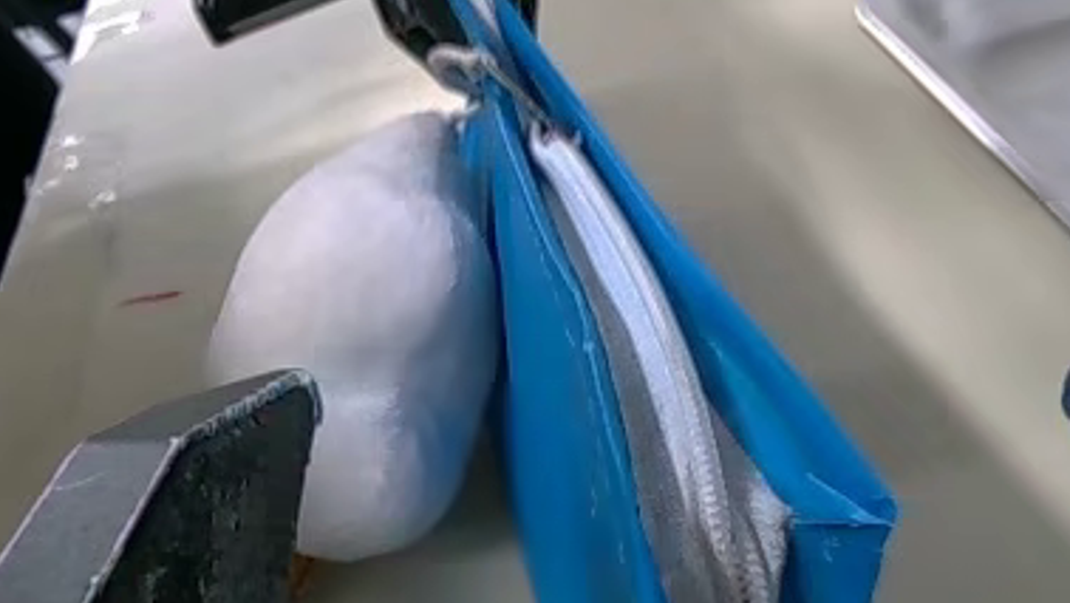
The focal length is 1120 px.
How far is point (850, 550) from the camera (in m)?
0.094
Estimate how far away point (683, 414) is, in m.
0.112
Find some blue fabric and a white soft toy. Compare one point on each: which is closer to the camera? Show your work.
Blue fabric: pixel (822, 590), depth ≈ 9.8 cm
White soft toy: pixel (363, 287), depth ≈ 17.8 cm
Depths: 9.8 < 17.8
Closer to the camera: blue fabric
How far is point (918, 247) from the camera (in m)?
0.248
